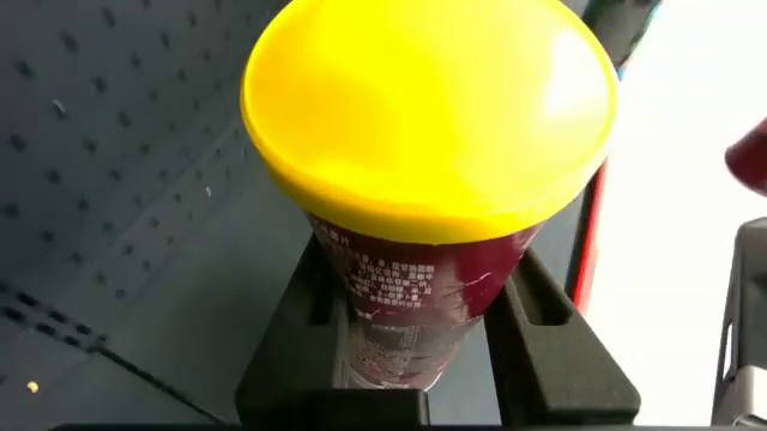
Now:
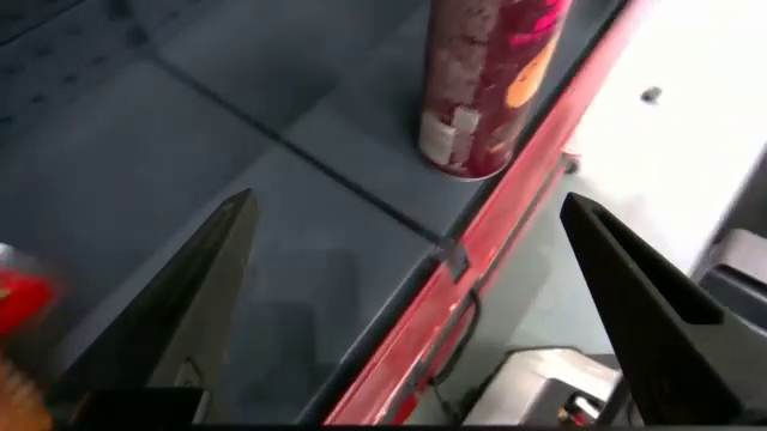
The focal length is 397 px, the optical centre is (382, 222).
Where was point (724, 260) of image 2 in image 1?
[755, 410]
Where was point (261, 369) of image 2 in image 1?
out of view
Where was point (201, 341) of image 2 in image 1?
on the gripper
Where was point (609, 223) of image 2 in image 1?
on the gripper
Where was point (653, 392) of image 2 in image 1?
on the gripper
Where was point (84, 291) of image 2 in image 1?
out of view
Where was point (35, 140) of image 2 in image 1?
out of view
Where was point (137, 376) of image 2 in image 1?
on the gripper
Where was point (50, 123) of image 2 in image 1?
out of view
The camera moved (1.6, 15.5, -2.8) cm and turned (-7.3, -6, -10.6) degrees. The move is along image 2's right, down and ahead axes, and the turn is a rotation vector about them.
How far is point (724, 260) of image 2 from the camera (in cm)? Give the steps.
Same point in image 1: (755, 410)
Lens distortion: small
Without the rotation = (755, 410) rotated by (7.3, 6, 10.6) degrees = (773, 437)
Disparity in y = 437 - 260 = 177 px
Pixels from centre = 437 - 222 = 215 px
Depth = (focal length * move down - pixels from centre * move ahead) / disparity = (397 * 15.5 - 215 * (-2.8)) / 177 = (6153.5 - (-602)) / 177 = 6755.5 / 177 = 38.2 cm
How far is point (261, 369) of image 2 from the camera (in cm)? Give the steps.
Same point in image 1: out of view, so can't triangulate
Depth by eye ~ 20.9 cm
